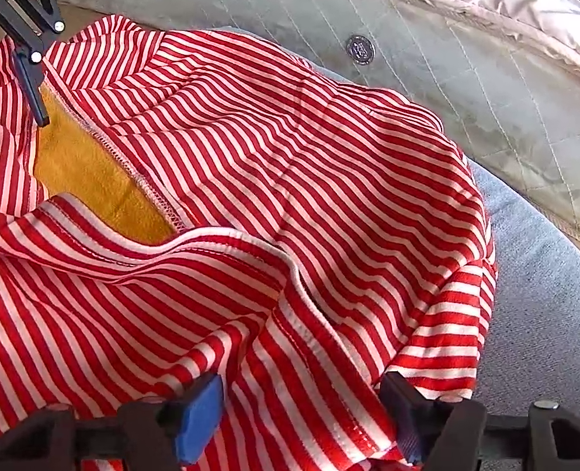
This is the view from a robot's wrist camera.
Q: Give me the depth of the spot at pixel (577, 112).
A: Somewhere near 369 mm.
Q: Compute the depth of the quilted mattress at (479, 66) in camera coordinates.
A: I'd estimate 429 mm.
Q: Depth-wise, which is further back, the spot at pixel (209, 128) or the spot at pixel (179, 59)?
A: The spot at pixel (179, 59) is further.
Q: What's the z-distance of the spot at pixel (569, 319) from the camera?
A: Depth: 230 mm.
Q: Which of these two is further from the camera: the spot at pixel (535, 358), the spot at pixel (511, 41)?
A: the spot at pixel (511, 41)
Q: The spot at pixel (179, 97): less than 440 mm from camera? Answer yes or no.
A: yes
